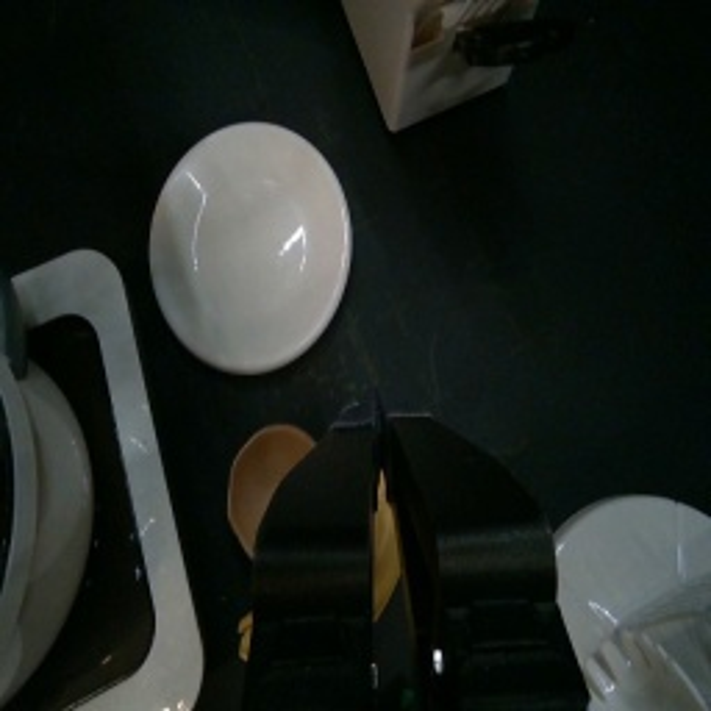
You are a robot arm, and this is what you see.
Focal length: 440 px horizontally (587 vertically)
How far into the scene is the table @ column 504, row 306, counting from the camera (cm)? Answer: Maybe 22.8 centimetres.
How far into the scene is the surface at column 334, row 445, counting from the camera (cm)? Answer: Maybe 10.3 centimetres.
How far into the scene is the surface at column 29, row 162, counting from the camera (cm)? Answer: Maybe 23.2 centimetres.
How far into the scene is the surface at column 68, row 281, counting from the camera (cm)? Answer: Maybe 18.4 centimetres.
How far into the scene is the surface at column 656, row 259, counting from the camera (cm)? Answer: Maybe 23.6 centimetres.
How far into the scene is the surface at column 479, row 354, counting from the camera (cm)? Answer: Maybe 22.2 centimetres.
